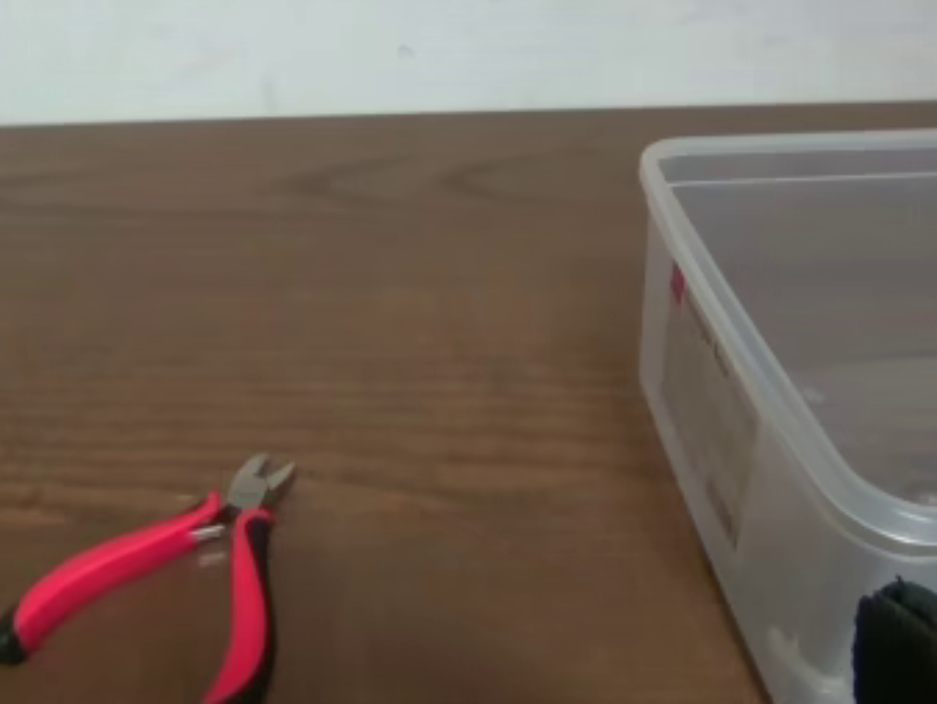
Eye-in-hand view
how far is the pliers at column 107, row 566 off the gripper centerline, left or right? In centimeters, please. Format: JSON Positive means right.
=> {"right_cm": -10.1}
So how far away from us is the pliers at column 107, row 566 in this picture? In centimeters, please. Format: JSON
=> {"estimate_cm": 28.7}
